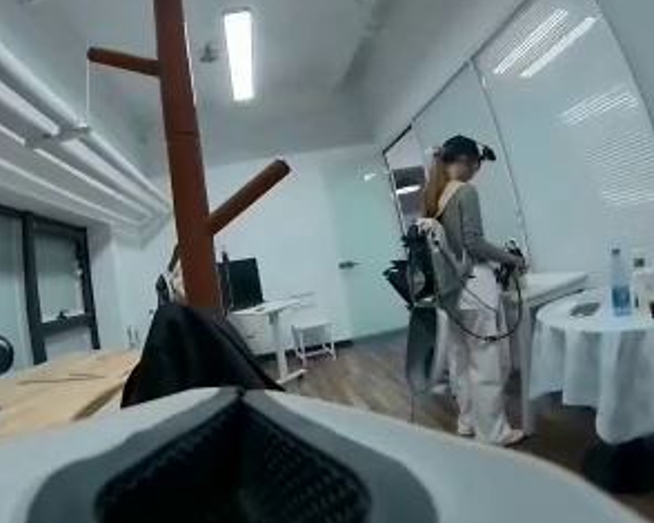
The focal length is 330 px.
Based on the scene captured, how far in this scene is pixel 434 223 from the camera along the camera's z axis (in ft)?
5.718

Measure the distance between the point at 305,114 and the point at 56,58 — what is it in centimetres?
323.5

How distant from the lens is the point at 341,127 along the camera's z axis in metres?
4.513

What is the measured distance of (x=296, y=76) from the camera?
3947 millimetres

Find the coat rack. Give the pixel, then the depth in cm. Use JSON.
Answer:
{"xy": [172, 114], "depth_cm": 27.3}

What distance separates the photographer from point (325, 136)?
4.460 m

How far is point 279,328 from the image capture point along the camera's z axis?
327.3 centimetres

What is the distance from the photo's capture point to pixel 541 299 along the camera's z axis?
5.679 ft

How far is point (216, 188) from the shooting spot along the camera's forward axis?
4125 mm

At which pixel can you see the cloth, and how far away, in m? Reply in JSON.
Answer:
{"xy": [199, 352], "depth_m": 0.192}

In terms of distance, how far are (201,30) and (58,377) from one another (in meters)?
3.111

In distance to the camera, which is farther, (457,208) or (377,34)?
(377,34)

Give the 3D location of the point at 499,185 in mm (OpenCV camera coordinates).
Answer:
(1368, -560, 2591)

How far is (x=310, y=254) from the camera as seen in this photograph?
14.161 feet

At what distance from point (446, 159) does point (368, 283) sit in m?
2.791

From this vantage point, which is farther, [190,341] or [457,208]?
[457,208]

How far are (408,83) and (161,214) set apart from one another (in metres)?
3.332

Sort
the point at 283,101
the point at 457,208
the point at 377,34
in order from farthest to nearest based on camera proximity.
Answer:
the point at 283,101 > the point at 377,34 > the point at 457,208

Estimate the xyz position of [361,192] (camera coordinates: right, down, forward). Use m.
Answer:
(0.473, -0.906, 4.488)
